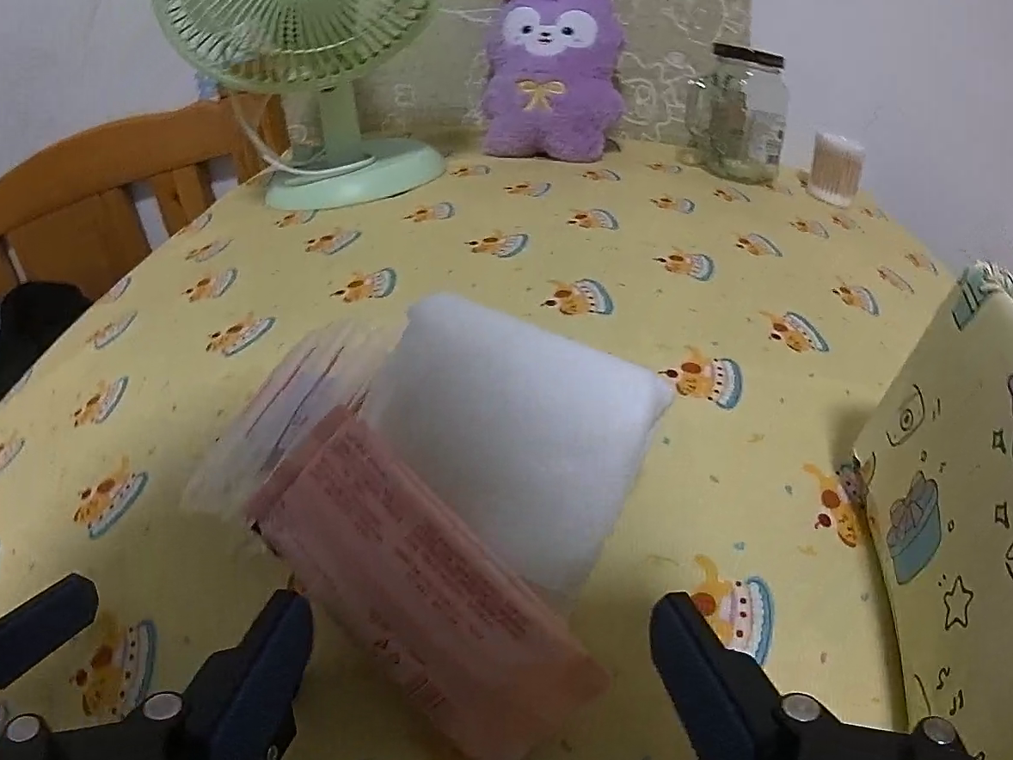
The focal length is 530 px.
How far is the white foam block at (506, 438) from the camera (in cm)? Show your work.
Actual span ≈ 6.8 cm
Endpoints: (375, 378), (627, 494)
Span in the image = √((627 − 375)² + (494 − 378)²) = 277 px
Depth = focal length × actual span / span in the image = 530 × 6.8 / 277 = 13.0 cm
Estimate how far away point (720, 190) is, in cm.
39.8
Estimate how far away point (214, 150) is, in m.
0.55
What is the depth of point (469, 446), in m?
0.12
